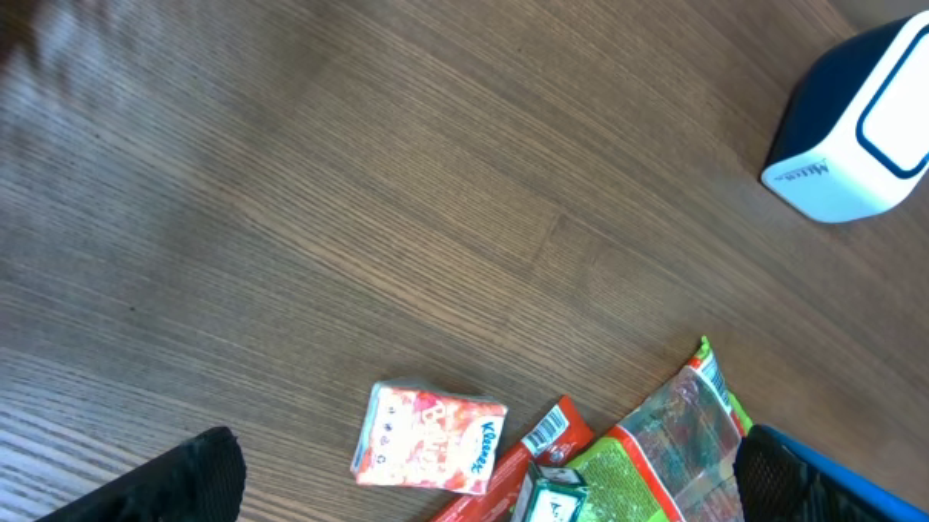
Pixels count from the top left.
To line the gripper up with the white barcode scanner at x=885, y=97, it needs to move 25.7 cm to the right.
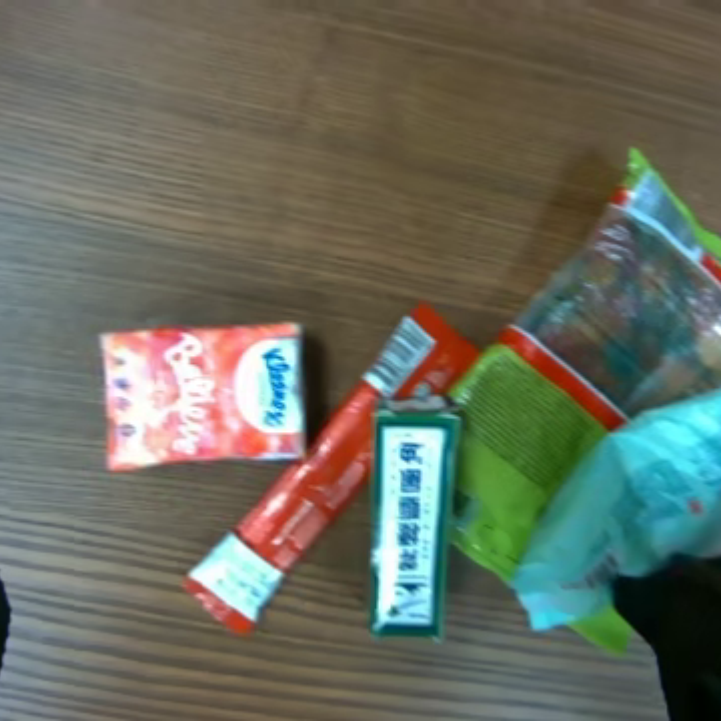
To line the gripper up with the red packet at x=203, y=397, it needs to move 4.6 cm to the left.
